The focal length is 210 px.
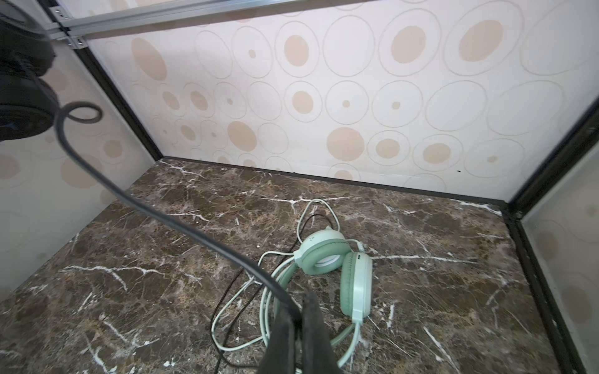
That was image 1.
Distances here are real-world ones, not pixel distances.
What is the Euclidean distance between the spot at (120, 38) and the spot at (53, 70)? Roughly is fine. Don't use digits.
Two hundred nine millimetres.
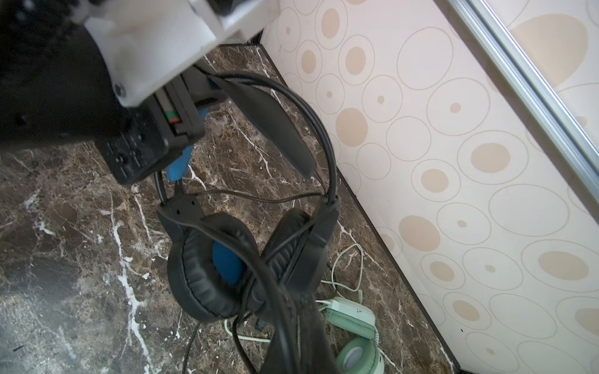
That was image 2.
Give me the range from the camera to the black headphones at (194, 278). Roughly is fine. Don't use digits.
One hundred eighty-one millimetres.
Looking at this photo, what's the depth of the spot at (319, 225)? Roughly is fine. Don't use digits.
One hundred eighty-five millimetres.
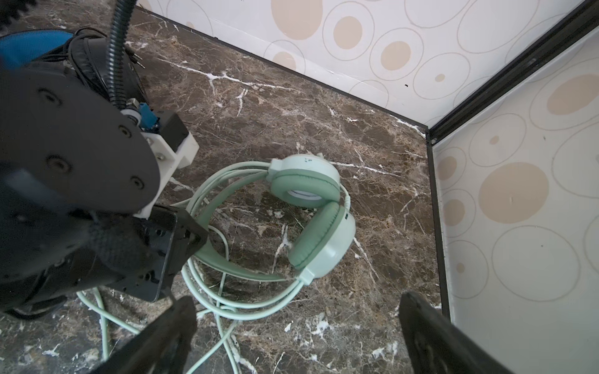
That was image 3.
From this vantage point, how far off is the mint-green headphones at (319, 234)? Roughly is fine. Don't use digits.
Two hundred twenty-eight millimetres.
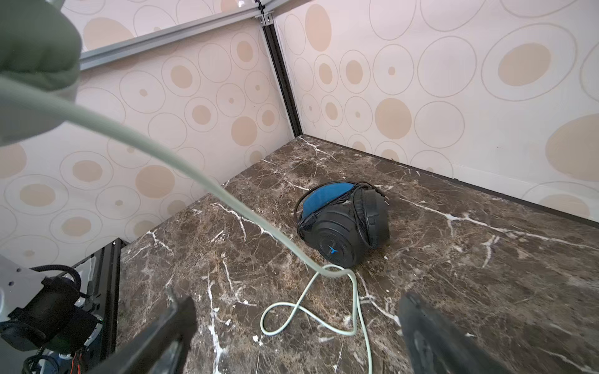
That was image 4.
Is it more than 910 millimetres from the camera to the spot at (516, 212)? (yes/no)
No.
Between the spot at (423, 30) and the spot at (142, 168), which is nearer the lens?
The spot at (423, 30).
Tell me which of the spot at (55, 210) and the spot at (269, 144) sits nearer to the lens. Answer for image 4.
The spot at (55, 210).
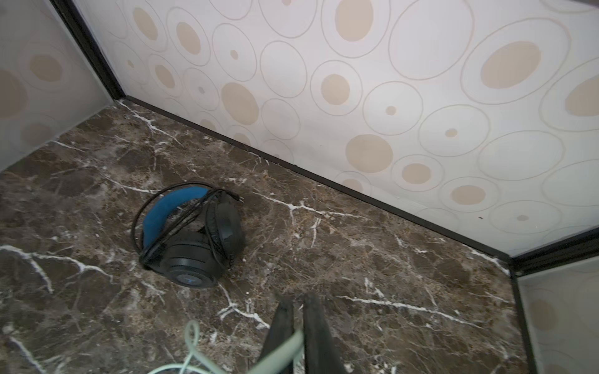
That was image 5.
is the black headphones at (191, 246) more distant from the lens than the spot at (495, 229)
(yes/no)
No.
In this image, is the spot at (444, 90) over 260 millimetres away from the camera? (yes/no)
Yes.
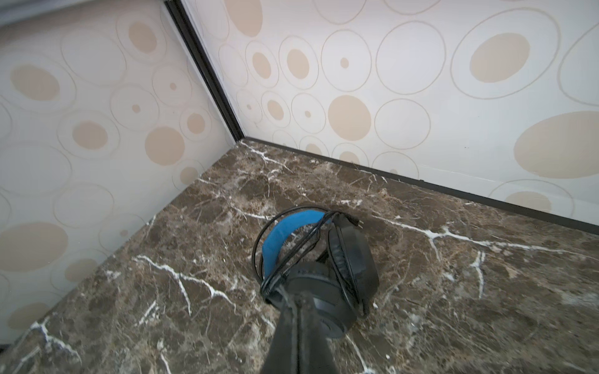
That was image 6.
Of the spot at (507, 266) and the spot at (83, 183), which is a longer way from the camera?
The spot at (83, 183).
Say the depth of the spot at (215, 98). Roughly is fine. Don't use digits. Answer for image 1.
Six hundred seventeen millimetres.
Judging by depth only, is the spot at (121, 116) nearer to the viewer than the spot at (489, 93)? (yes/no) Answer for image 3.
Yes.
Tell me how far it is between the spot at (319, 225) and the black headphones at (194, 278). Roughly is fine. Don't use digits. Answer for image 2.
One hundred sixteen millimetres.
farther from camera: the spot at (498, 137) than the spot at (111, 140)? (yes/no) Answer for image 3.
Yes.
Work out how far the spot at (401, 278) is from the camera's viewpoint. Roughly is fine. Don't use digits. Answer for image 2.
Six hundred thirty-one millimetres.
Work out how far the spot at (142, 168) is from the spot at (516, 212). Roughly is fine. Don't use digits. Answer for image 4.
Nine hundred fifteen millimetres.
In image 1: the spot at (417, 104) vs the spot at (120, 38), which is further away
The spot at (120, 38).
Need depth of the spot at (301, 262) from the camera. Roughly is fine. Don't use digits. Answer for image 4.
Four hundred fourteen millimetres.
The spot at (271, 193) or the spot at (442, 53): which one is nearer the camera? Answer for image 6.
The spot at (442, 53).
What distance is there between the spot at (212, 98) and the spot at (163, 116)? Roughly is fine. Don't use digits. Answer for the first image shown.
Two hundred fifty-two millimetres.
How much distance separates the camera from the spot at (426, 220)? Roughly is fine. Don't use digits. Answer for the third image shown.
Four hundred ten millimetres.
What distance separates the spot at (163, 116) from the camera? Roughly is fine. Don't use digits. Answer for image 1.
Seven hundred thirty-eight millimetres.
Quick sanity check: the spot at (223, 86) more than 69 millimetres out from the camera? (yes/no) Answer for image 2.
Yes.
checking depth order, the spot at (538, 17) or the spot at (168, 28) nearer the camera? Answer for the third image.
The spot at (538, 17).
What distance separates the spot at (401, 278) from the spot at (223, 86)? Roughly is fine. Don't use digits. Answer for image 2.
Six hundred eighty-four millimetres.
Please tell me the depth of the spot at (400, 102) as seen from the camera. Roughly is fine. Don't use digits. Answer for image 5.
Three hundred seventy-six millimetres.
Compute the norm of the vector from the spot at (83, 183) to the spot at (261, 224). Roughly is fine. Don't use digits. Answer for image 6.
Four hundred twenty-nine millimetres.
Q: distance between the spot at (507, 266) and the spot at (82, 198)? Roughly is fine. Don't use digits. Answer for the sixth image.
Eight hundred thirty-six millimetres.
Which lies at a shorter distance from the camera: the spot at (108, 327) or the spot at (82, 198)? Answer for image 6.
The spot at (108, 327).
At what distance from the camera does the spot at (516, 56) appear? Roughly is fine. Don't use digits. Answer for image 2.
Three hundred fifteen millimetres.
